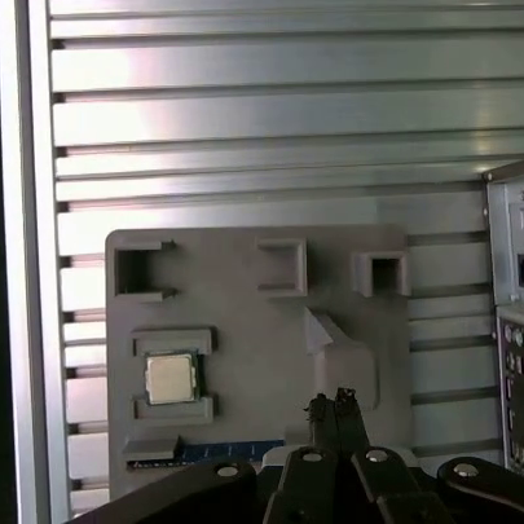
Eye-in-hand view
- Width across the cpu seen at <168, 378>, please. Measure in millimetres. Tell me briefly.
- Side to side, the width of the cpu seen at <168, 378> is about 34 mm.
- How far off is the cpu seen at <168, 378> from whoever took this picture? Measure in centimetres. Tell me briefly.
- The distance between the lens and the cpu seen at <168, 378> is 35.0 cm.
